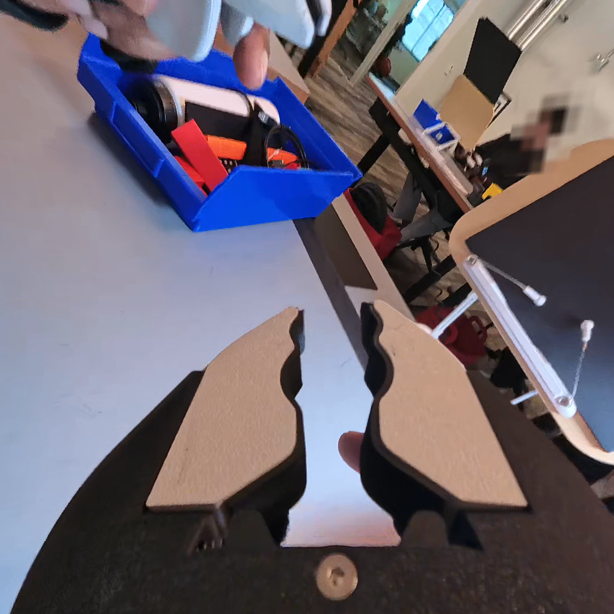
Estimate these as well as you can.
Query: Depth of pixel (400, 149) from the viewer in meters? Answer in JSON.
Result: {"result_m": 2.03}
Query: Depth of pixel (284, 315) from the viewer in meters? Answer in JSON.
Result: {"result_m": 0.12}
Query: Depth of pixel (472, 390) from the viewer in meters? Answer in JSON.
Result: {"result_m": 0.08}
